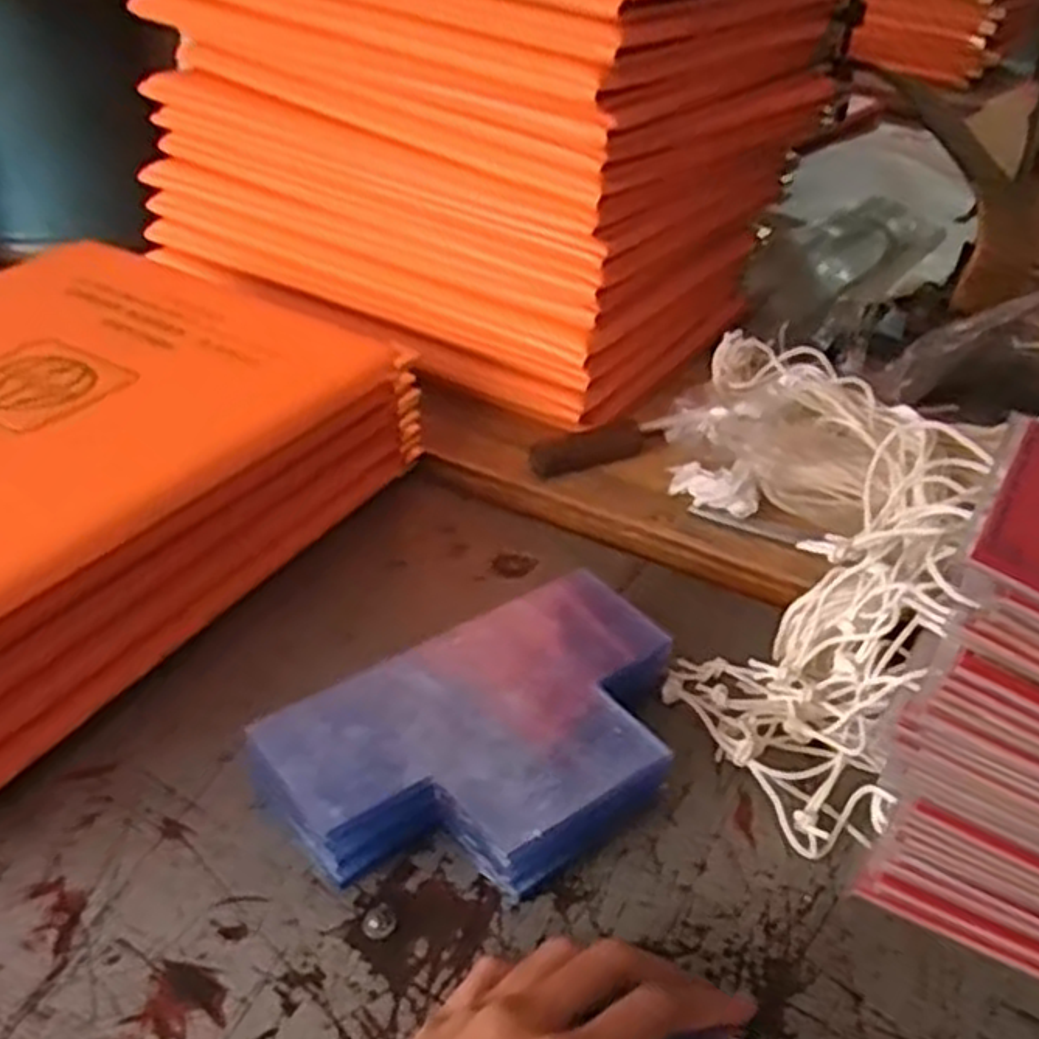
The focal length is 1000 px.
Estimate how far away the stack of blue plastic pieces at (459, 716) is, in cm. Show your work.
Endpoints: (283, 822), (669, 638)
Actual size ≈ 17.4 cm
Size in the image = sqrt((669 - 283)^2 + (822 - 638)^2) = 428 px
Distance from the camera = focal length * actual size / size in the image = 1000 * 17.4 / 428 = 40.7 cm
